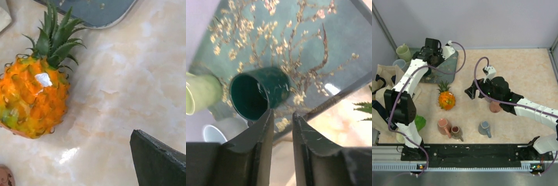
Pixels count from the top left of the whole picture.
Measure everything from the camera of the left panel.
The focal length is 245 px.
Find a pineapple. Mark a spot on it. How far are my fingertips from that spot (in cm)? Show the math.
Where the fingertips would meet: at (61, 135), depth ≈ 14.9 cm
Pineapple: at (29, 97), depth ≈ 28.8 cm
Forward = object depth - fingertip depth = 28.8 - 14.9 = 13.9 cm
Right of the fingertips ≈ -4.2 cm
Down from the fingertips ≈ -2.5 cm
Straight-line distance = sqrt(forward^2 + right^2 + down^2) = sqrt(13.9^2 + (-4.2)^2 + (-2.5)^2) = 14.7 cm
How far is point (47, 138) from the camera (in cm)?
36.3
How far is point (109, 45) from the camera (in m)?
0.36
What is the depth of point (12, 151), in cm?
38.5
